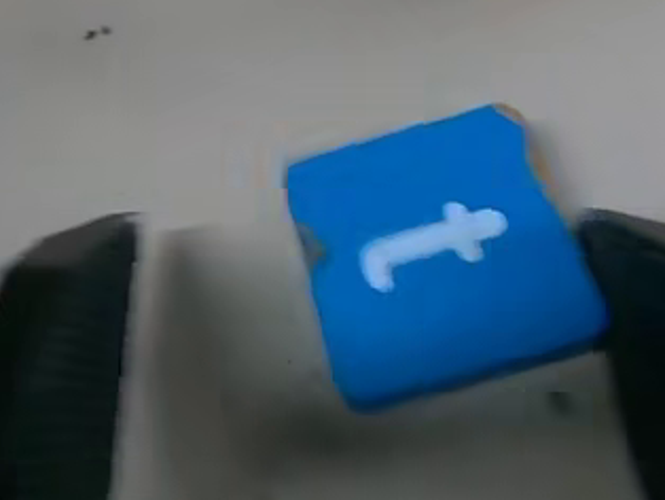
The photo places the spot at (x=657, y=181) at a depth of 0.109 m.
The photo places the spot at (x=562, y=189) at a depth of 0.110 m.
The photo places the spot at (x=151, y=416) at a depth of 0.103 m.
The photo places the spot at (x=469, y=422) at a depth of 0.100 m.
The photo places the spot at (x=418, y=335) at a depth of 0.094 m.
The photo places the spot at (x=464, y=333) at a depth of 0.094 m.
